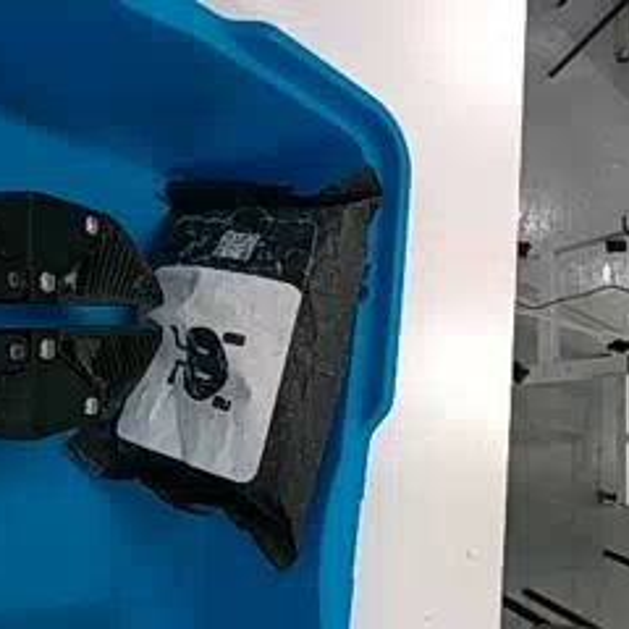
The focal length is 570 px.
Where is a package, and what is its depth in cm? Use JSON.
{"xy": [226, 418], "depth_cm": 17.7}
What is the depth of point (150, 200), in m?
0.233
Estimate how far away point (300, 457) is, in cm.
17.8
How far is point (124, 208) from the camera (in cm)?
22.5
